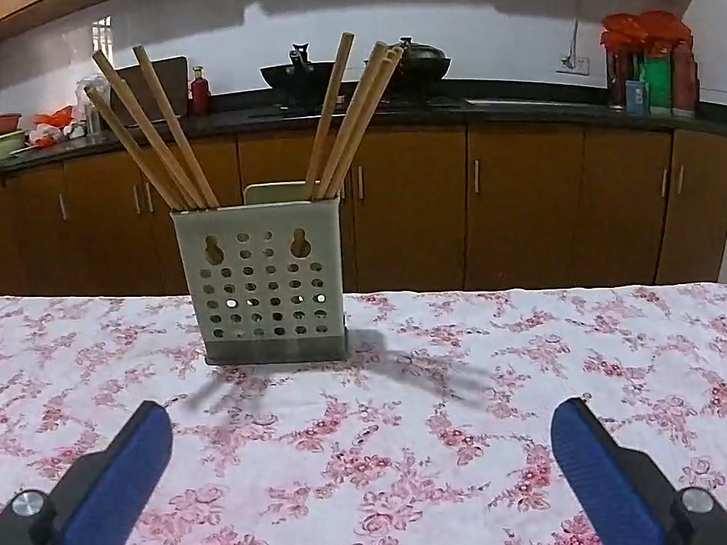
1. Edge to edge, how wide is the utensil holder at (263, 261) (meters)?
roughly 0.127 m
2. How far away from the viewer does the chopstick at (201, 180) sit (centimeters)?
Its depth is about 31.8 cm.
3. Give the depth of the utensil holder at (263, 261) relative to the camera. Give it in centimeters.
Its depth is about 35.1 cm.
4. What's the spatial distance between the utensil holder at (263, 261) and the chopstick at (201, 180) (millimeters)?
About 79 mm, straight-line.
